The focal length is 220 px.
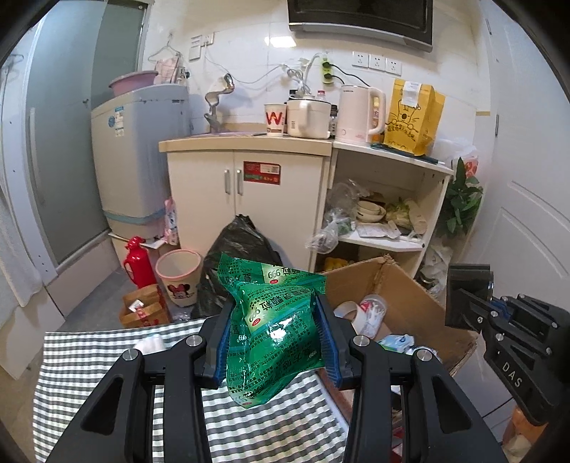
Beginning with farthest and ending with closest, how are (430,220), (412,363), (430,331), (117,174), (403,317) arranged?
1. (117,174)
2. (430,220)
3. (403,317)
4. (430,331)
5. (412,363)

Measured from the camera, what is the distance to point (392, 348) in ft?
1.099

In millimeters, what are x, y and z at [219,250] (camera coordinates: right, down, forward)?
(-228, 24, 867)

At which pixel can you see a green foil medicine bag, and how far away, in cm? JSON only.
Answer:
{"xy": [274, 327], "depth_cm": 9.1}

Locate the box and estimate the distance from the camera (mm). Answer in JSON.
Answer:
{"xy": [409, 298], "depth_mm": 375}

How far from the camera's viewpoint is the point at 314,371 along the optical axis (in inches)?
11.93

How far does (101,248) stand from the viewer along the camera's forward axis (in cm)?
108.5

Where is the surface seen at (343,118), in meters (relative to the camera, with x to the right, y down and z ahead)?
(0.253, -0.475, 0.702)

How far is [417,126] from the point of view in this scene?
60.7cm

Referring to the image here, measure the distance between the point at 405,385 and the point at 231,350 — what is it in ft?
0.259

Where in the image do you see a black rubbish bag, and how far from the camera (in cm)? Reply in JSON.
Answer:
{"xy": [242, 245], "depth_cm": 82.9}

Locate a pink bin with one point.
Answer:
(177,274)

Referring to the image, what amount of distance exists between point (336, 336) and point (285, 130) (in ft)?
2.694

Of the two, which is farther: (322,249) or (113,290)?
(113,290)

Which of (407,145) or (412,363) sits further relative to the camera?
(407,145)

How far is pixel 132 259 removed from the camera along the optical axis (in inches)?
35.69

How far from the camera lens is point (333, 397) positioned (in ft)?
0.886

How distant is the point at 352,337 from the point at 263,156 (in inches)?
29.87

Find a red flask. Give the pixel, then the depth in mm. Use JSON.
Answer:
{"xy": [137, 262], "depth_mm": 920}

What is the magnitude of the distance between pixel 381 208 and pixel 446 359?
2.644 feet

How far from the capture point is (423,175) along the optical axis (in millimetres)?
858

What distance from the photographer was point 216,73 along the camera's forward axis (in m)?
0.951

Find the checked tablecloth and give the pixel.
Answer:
[89, 359]
